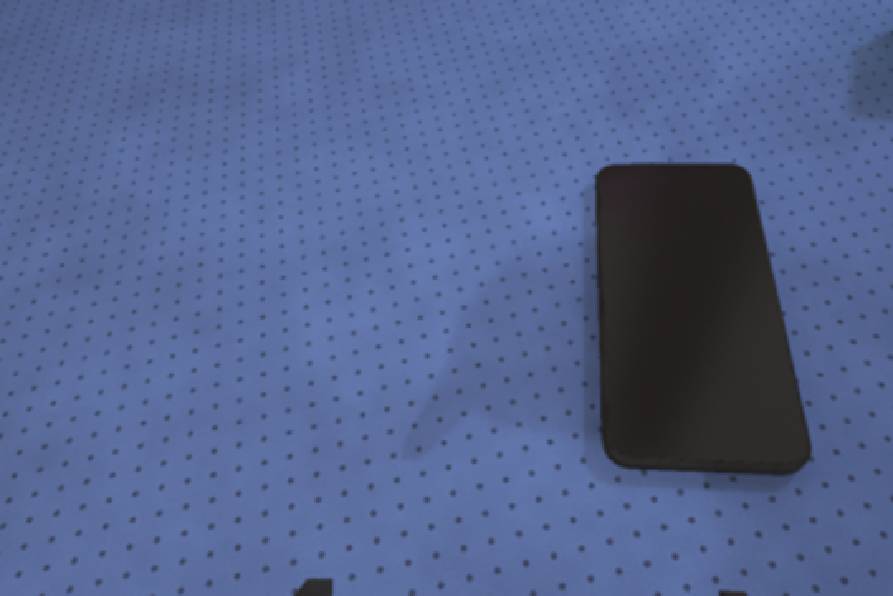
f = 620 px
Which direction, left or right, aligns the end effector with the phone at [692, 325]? Right
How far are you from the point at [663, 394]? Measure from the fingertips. 9.3 cm
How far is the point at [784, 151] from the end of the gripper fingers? 23.9 cm
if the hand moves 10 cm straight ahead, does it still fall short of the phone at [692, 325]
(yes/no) No
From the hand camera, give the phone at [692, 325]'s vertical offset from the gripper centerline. 6.1 cm up
